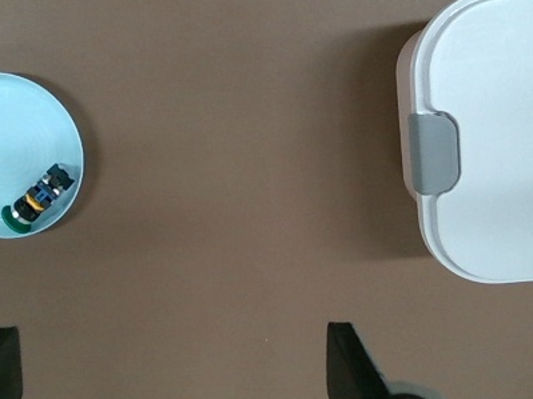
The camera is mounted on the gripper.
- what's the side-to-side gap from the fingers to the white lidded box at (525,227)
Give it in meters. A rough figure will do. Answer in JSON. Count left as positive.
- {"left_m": -0.26}
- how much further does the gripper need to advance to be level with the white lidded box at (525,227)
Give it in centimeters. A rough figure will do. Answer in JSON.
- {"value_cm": 24}
